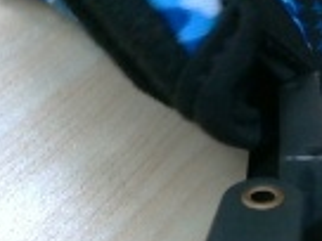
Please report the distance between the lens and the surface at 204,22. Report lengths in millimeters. 69
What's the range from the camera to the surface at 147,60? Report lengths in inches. 2.8
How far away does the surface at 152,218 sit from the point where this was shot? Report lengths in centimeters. 12.4
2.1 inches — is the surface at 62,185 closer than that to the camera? No
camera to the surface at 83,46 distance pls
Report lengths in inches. 5.6
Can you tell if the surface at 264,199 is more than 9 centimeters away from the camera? No
